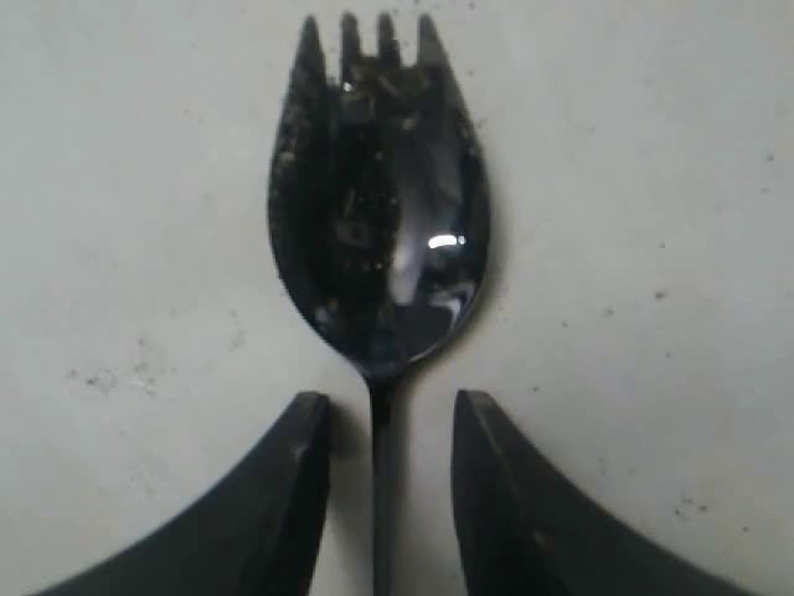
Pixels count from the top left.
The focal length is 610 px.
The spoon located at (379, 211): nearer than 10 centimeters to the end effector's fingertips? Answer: Yes.
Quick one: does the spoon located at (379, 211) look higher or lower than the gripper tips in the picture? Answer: Higher.
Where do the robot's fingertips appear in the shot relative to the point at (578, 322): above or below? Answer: Below.
